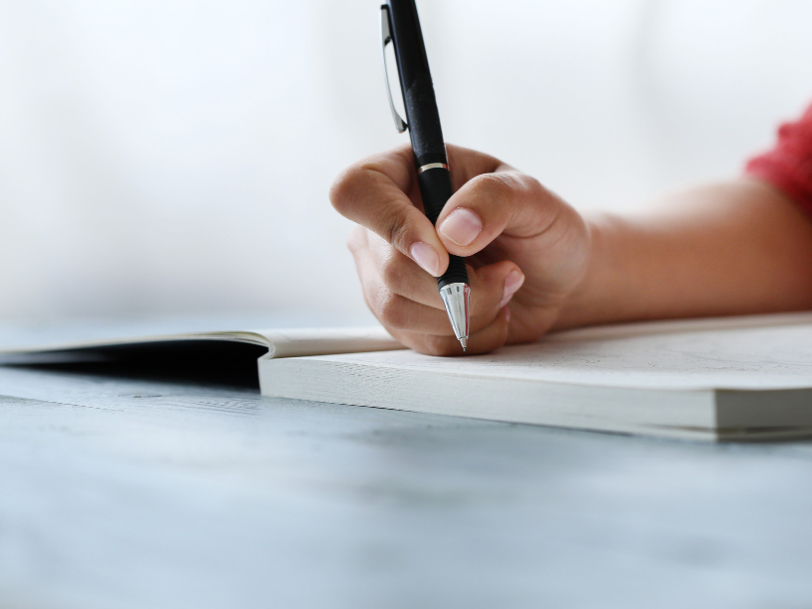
(1) Can you tell how far the pen barrel seen at (414, 76) is from the camera, in cm?
Solution: The depth of the pen barrel seen at (414, 76) is 38.4 cm.
(2) Can you tell how far the pen clip is from the camera, in cm?
Solution: The depth of the pen clip is 40.1 cm.
(3) Can you tell how far pixel (809, 501) is from the camera, in cm?
Solution: The depth of pixel (809, 501) is 25.4 cm.
(4) Can you tell how far pixel (311, 368) is from the camera, in cm?
Solution: The depth of pixel (311, 368) is 35.7 cm.
(5) Can you tell how far pixel (793, 243) is from the camera, in cm?
Solution: The depth of pixel (793, 243) is 57.5 cm.
(6) Can you tell how far pixel (624, 410) is from the camera, in cm?
Solution: The depth of pixel (624, 410) is 29.3 cm.
